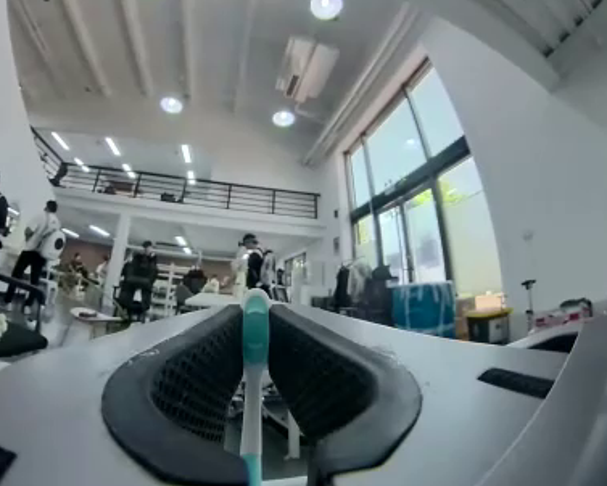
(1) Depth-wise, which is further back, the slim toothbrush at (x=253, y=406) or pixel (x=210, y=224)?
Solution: pixel (x=210, y=224)
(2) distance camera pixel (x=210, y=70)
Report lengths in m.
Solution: 4.508 meters
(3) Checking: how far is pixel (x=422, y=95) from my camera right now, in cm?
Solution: 357.1 centimeters
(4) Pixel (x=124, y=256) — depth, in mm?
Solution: 4641 millimeters
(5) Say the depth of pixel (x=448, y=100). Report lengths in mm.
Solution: 3126 millimeters
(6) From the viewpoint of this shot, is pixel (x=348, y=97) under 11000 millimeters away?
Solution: yes
